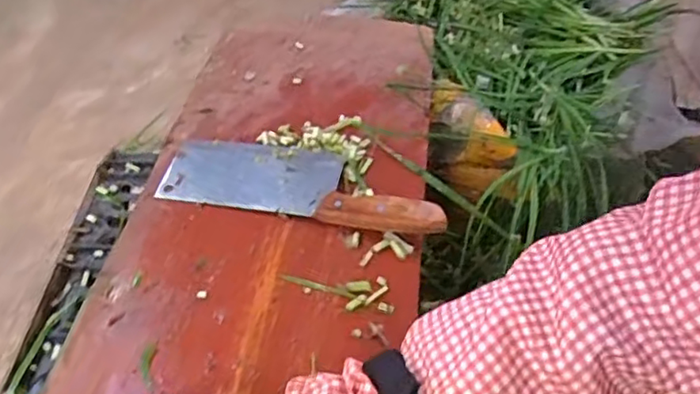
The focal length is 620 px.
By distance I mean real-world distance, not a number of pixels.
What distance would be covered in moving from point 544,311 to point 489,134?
1.344ft

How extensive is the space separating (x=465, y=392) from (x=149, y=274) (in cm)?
32.5

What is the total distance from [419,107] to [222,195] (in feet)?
0.806

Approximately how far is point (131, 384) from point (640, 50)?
0.771 meters

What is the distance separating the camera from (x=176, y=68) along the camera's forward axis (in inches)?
56.57

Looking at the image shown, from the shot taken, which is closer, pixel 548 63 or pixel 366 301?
pixel 366 301

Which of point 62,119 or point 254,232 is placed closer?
point 254,232

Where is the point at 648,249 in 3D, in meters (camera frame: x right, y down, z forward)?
(0.146, 0.026, 0.304)

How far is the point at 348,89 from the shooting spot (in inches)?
28.03

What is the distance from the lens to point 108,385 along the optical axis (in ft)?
1.536

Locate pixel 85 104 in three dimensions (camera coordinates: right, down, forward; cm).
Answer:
(-57.8, -20.4, 134.7)

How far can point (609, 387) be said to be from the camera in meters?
0.314

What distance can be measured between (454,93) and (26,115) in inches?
39.83

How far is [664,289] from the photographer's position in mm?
295

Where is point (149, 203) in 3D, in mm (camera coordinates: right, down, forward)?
(-195, 7, 597)

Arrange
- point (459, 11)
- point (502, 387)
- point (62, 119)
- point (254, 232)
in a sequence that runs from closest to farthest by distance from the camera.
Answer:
point (502, 387) → point (254, 232) → point (459, 11) → point (62, 119)

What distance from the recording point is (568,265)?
12.54 inches

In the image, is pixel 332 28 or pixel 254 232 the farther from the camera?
pixel 332 28

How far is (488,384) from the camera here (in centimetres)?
30.9

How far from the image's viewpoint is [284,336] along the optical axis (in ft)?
1.612

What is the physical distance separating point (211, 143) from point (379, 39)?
0.894ft

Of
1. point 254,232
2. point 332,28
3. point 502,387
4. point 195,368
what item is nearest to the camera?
point 502,387

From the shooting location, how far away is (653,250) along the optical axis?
30.2 centimetres
